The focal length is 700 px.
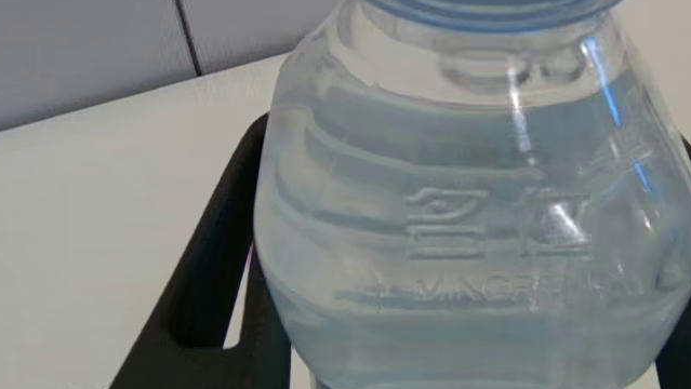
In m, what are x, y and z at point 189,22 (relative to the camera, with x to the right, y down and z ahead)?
(-0.100, -0.113, 0.461)

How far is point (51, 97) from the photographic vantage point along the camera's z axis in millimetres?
467

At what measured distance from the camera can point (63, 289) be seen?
0.372 m

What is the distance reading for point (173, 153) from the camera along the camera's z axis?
435 mm

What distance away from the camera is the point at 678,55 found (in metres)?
0.449

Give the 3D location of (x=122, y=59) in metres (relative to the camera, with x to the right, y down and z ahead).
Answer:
(-0.144, -0.088, 0.465)

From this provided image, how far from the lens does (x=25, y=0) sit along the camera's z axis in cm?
41.9

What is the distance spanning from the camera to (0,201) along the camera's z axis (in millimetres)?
421

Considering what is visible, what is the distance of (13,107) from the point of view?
46.4 cm

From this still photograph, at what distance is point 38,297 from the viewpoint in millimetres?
369

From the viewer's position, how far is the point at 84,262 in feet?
1.253
